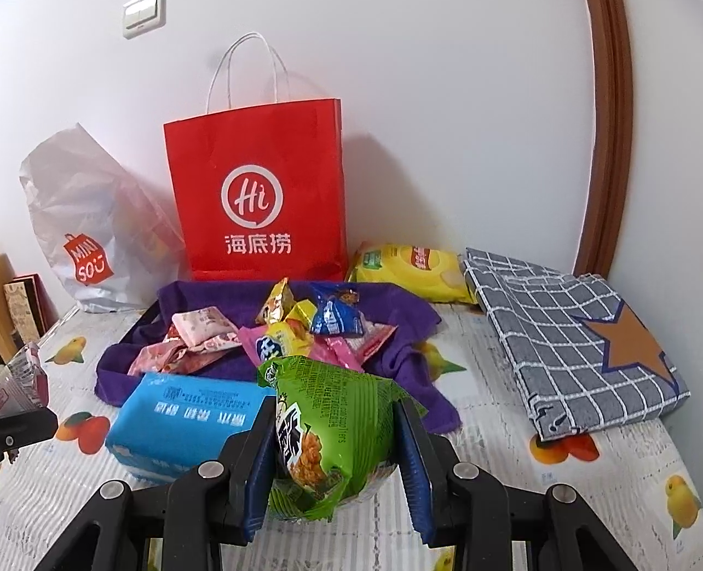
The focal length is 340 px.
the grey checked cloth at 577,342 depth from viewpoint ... 14.0 inches.
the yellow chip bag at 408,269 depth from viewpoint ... 18.8 inches.
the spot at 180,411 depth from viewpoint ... 8.6 inches.
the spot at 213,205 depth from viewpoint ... 16.4 inches.
